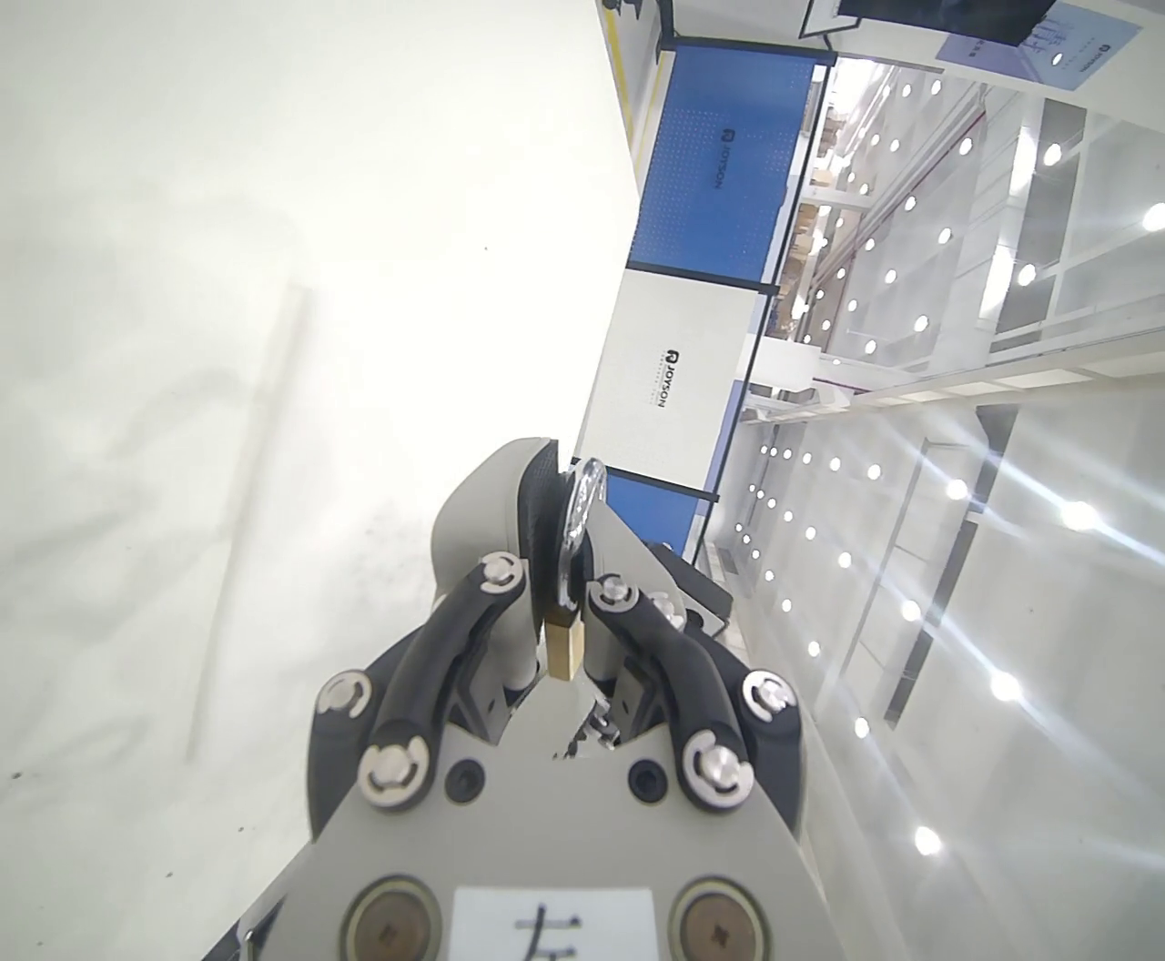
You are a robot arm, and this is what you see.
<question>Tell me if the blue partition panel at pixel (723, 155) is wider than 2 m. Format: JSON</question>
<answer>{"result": false}</answer>
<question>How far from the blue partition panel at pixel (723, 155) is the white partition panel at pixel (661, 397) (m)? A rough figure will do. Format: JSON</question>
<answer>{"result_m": 1.50}</answer>
